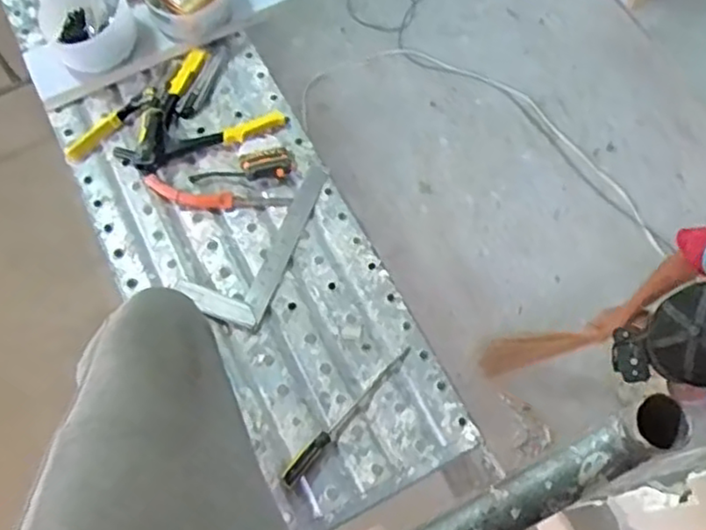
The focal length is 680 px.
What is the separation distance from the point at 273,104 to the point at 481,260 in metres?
1.316

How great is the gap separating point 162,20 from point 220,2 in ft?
0.374

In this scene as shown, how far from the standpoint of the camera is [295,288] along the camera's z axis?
1028 mm

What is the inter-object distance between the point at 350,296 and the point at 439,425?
0.763ft

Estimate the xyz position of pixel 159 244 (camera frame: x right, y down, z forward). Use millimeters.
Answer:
(-305, -32, 1065)

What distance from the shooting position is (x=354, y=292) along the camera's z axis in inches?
40.80

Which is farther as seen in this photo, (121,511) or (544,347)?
(544,347)

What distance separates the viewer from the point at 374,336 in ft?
3.307

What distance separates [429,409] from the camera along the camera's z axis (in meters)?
0.955

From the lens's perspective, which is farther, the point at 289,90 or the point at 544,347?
the point at 289,90

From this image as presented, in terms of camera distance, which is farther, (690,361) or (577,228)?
(577,228)

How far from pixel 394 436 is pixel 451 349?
54.73 inches

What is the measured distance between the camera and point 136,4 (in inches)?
46.12

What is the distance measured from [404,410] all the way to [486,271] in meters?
1.389

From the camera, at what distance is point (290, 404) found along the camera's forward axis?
3.159 feet

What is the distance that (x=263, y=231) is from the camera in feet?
3.575

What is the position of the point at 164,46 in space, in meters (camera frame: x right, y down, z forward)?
(-0.337, -0.389, 1.208)

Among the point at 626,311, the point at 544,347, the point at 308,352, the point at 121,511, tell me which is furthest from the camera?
the point at 544,347

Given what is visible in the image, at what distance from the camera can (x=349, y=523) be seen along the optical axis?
35.75 inches

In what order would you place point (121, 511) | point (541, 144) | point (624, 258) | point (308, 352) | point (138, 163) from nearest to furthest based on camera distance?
point (121, 511) < point (308, 352) < point (138, 163) < point (624, 258) < point (541, 144)

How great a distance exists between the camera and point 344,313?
3.343 ft

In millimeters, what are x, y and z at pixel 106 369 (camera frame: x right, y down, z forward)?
(-200, 85, 549)

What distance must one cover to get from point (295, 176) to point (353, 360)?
314 mm
